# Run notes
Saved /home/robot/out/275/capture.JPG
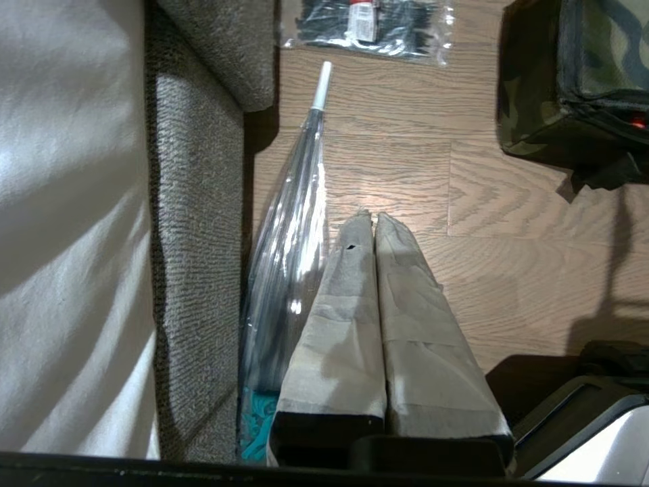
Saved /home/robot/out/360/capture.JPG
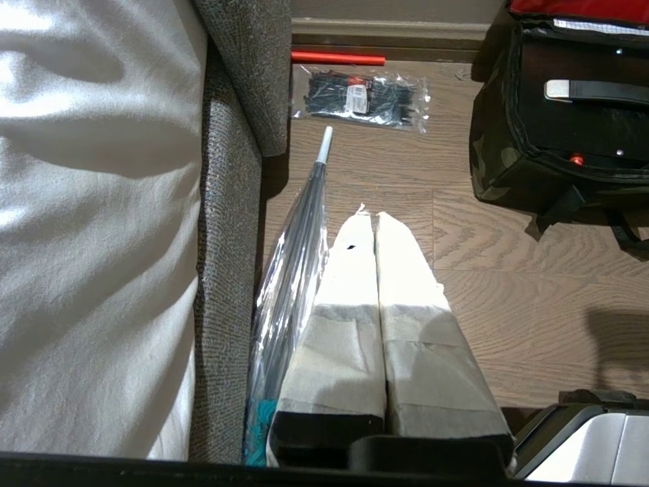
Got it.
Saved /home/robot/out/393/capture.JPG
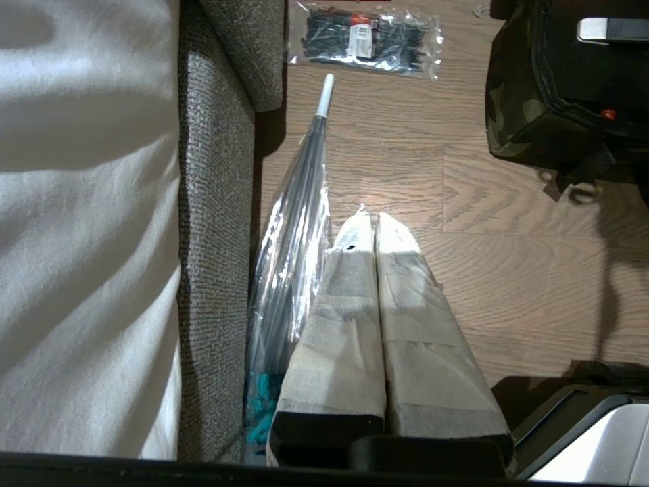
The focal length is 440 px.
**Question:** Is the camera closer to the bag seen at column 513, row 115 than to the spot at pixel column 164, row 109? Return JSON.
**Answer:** {"answer": false}

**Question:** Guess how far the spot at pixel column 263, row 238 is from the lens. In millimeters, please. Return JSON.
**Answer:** {"answer_mm": 628}

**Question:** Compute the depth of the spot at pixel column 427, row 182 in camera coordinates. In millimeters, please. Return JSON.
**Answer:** {"answer_mm": 654}

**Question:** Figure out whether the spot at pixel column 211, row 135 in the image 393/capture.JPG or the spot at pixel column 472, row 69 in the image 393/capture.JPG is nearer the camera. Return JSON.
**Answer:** {"answer": "spot at pixel column 211, row 135 in the image 393/capture.JPG"}

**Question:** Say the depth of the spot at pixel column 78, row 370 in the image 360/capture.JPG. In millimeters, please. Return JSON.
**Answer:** {"answer_mm": 200}

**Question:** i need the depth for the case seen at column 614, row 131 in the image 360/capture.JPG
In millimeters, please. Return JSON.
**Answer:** {"answer_mm": 579}

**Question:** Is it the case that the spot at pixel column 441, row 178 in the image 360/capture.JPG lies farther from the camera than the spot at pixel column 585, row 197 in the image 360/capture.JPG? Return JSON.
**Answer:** {"answer": true}

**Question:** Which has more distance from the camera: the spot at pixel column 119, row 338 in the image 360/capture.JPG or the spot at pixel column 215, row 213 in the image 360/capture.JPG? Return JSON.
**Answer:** {"answer": "spot at pixel column 215, row 213 in the image 360/capture.JPG"}

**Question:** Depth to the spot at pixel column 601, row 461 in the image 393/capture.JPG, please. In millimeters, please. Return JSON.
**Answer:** {"answer_mm": 365}

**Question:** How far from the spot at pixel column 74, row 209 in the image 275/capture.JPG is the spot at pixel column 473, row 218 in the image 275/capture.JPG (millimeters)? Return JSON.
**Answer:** {"answer_mm": 517}

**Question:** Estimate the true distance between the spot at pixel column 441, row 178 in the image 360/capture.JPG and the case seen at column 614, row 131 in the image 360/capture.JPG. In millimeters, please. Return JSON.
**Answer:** {"answer_mm": 248}

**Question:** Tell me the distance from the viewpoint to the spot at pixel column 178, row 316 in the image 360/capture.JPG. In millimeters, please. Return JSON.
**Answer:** {"answer_mm": 311}

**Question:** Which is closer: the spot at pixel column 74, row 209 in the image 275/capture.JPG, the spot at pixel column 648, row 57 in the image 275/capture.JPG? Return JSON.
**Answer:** {"answer": "spot at pixel column 74, row 209 in the image 275/capture.JPG"}

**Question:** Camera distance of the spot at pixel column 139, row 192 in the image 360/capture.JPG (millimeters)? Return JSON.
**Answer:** {"answer_mm": 253}

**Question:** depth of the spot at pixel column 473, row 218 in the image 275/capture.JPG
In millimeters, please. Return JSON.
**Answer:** {"answer_mm": 602}

